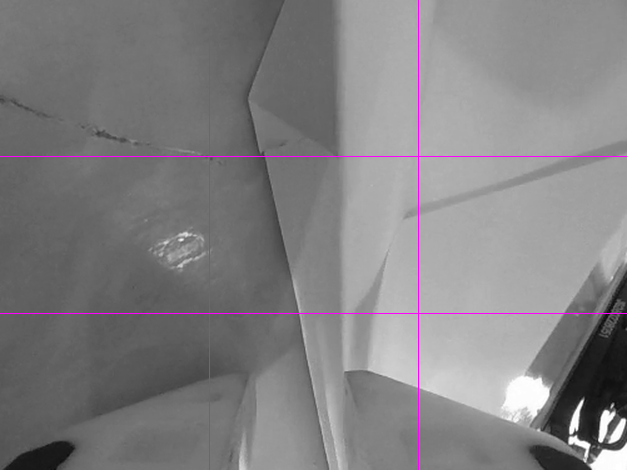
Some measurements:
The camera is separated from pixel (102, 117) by 6.6 centimetres.
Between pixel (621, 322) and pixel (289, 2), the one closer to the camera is pixel (289, 2).
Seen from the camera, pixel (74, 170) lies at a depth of 6.4 centimetres.
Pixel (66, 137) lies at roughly 6.3 centimetres from the camera.
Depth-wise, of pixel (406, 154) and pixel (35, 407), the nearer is pixel (35, 407).
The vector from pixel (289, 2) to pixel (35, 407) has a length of 7.6 centimetres.
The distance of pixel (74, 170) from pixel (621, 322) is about 38.4 centimetres.
